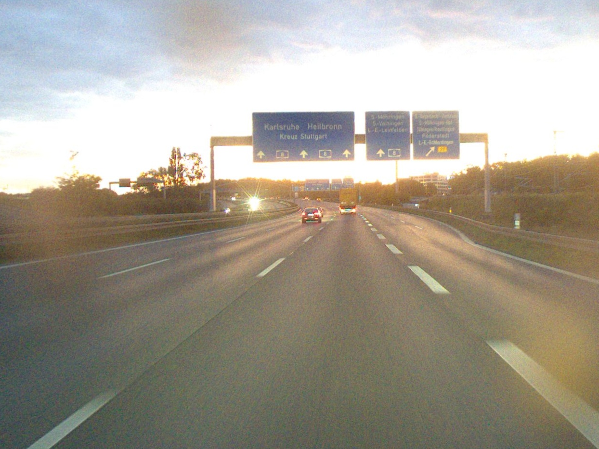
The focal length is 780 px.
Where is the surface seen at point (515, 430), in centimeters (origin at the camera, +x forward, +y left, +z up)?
(544, -153, -140)

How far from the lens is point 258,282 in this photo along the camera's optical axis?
54.6 feet

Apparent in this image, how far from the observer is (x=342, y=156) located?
68291 mm

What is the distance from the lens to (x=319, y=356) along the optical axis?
8.22m

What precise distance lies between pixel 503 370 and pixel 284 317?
4.50 m

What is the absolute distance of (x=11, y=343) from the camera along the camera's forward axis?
369 inches

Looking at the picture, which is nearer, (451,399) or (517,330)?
(451,399)

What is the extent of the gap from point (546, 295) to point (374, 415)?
8.73 m

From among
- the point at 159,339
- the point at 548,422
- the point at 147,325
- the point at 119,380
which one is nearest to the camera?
the point at 548,422

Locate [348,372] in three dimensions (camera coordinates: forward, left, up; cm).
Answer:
(748, -47, -135)

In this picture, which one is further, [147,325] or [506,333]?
[147,325]

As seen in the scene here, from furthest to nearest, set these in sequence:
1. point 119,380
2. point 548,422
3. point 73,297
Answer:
point 73,297 > point 119,380 > point 548,422

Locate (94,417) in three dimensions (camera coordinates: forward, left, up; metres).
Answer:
(5.99, 1.53, -1.38)

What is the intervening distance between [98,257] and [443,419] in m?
22.0

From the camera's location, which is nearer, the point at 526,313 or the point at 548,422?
the point at 548,422

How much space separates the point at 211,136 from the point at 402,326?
198 feet

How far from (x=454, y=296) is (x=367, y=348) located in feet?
17.9

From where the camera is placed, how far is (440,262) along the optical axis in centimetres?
2280

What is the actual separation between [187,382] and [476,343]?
352 centimetres

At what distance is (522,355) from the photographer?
815 cm

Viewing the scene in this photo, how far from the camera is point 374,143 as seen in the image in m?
68.2

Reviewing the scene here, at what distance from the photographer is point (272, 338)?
9.53m

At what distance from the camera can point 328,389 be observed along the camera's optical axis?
22.4ft
